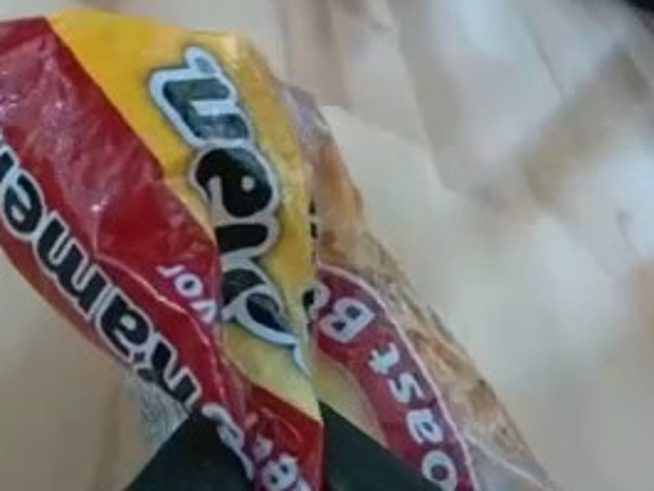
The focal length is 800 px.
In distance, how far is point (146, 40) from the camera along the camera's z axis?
0.091 meters

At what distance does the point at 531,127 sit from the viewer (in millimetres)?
340

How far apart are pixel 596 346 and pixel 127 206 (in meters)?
0.200

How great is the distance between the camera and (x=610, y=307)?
0.898 feet

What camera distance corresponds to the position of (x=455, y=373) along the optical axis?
0.138m

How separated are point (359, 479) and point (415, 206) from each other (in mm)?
177

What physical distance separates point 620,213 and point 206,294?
0.275 metres

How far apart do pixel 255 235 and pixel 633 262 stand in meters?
0.245

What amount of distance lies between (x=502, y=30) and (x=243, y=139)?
0.333 meters

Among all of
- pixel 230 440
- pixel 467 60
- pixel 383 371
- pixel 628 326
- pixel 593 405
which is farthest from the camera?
pixel 467 60

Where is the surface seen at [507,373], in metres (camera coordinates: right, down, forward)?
(0.045, 0.034, 0.217)

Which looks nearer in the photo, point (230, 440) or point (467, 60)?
point (230, 440)

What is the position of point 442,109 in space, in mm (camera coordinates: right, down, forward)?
(41, -49, 306)

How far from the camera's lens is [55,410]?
0.134m

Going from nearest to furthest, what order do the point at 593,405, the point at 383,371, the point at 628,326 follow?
the point at 383,371, the point at 593,405, the point at 628,326

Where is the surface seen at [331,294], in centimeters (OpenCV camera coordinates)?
(0.0, 0.8, 12.4)

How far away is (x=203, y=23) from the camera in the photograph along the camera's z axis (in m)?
0.253

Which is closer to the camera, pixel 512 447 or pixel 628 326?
pixel 512 447

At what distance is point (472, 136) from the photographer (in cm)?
30.3

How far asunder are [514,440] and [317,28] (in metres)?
0.194

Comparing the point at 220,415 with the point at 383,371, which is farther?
the point at 383,371

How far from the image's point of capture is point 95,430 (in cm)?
13.6

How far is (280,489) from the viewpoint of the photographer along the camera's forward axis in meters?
0.078
